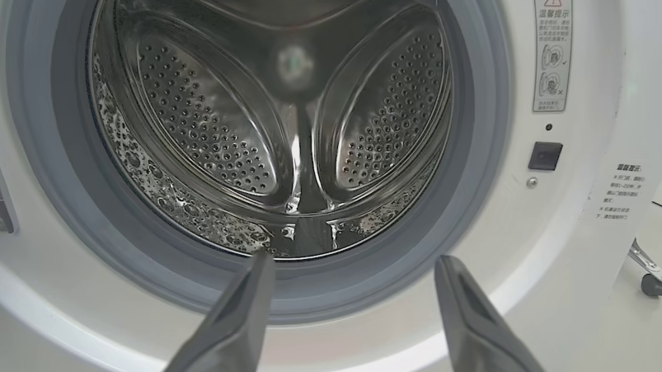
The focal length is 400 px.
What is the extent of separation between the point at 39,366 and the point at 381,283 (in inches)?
10.75

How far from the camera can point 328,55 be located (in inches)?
22.80

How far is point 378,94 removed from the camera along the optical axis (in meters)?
0.619

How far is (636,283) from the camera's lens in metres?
0.925

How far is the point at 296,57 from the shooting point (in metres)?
0.582

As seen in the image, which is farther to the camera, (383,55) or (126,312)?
(383,55)

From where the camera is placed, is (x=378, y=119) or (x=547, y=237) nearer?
(x=547, y=237)

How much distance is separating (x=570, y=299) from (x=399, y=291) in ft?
0.450

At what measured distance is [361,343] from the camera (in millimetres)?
334

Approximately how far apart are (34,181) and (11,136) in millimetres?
32

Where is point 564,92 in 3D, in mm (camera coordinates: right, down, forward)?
(152, -61, 257)

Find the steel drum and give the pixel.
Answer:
(279, 101)

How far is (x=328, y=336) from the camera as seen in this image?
33.0cm

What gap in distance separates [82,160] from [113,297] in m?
0.104

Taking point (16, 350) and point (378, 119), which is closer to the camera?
point (16, 350)

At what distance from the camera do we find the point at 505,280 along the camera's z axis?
1.003 feet

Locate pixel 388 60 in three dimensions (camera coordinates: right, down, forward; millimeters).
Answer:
(84, -176, 590)

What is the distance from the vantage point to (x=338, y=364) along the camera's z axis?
340 mm
